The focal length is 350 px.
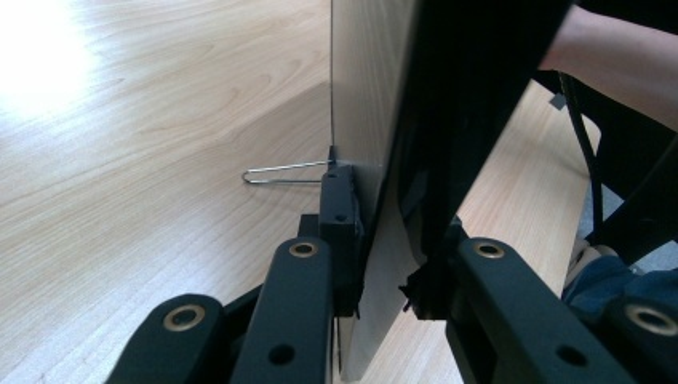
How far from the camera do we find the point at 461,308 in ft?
0.252

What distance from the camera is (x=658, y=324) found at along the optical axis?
6.1 centimetres

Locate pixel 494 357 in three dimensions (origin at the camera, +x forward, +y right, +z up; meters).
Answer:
(0.068, 0.031, -0.033)

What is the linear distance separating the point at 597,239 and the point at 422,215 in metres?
0.537

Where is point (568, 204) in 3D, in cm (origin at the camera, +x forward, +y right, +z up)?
(39.7, 26.4, -1.3)

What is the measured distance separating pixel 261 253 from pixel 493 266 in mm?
198

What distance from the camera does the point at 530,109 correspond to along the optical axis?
49.0cm

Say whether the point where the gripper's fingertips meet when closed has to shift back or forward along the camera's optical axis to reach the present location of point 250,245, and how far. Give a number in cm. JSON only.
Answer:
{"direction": "forward", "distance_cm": 13.5}

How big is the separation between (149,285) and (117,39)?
241mm

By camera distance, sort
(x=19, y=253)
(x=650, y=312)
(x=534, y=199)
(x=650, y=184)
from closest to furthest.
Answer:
(x=650, y=312)
(x=19, y=253)
(x=534, y=199)
(x=650, y=184)

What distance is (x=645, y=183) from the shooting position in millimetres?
434

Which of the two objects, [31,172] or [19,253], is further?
[31,172]

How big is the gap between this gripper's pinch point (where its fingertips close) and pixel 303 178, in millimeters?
189

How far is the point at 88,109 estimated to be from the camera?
0.267 m

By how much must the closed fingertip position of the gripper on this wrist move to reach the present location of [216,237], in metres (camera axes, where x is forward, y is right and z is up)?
(0.131, -0.095, -0.030)

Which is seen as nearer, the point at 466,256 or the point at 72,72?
the point at 466,256

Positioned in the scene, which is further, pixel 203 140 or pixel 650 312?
pixel 203 140

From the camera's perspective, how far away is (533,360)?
49 mm

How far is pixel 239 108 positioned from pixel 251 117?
0.015 m

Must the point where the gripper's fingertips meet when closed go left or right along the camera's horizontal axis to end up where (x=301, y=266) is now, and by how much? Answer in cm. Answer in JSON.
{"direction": "left", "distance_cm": 1.8}

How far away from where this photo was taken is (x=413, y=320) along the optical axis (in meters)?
0.256

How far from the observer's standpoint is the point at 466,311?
7.5cm

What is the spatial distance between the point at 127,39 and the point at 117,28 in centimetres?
1.8

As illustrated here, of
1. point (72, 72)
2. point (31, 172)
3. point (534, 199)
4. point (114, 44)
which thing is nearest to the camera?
point (31, 172)

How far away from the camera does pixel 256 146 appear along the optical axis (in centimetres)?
29.9

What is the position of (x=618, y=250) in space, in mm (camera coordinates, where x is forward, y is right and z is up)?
(475, 385, -80)

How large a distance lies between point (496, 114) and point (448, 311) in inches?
2.07
